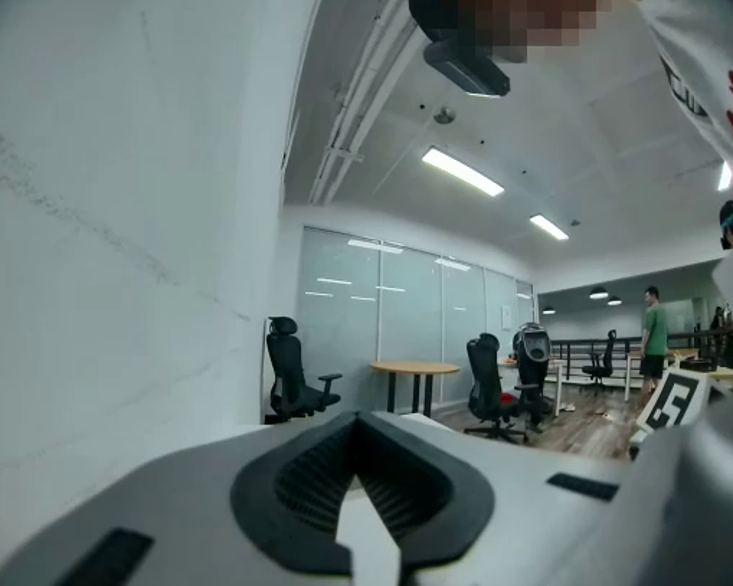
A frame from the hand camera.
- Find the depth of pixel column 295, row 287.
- Close to 2279 millimeters.
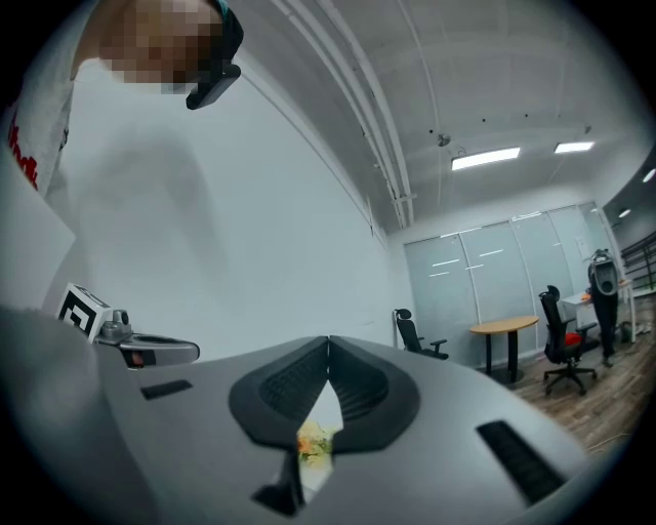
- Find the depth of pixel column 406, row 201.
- Close to 2247 millimeters.
